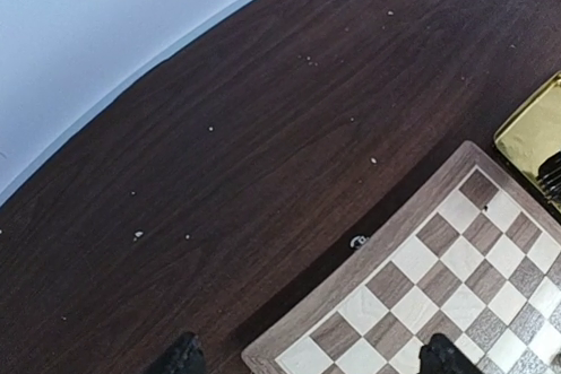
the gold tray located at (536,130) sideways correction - Right 25.7 centimeters.
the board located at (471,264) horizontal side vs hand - Right.
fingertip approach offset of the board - 17.4 centimeters.
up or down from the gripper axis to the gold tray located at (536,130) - Down.
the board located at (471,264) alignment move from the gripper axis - Right 13.7 centimeters, down 12.1 centimeters.
